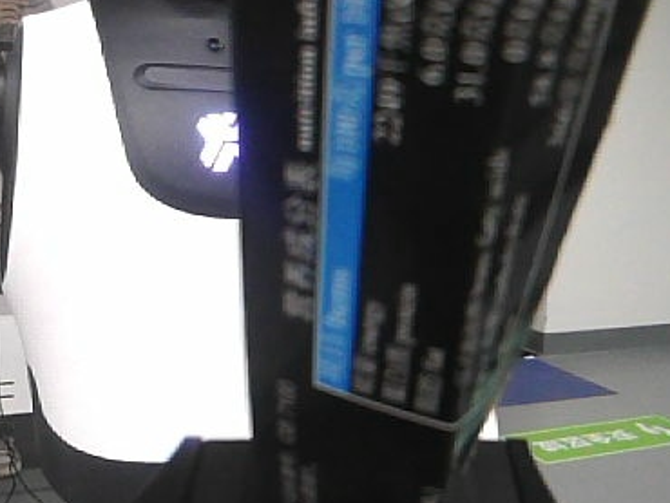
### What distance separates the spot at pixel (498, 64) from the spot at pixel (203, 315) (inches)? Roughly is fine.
Best guess: 24 inches.

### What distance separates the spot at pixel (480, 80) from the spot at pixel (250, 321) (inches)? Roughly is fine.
Best guess: 1 inch.

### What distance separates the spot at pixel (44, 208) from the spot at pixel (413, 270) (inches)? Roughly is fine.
Best guess: 25 inches.

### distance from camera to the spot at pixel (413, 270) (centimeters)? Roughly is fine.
Close to 7 centimeters.

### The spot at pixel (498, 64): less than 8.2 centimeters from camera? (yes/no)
yes

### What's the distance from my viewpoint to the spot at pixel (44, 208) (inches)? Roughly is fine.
About 26 inches.

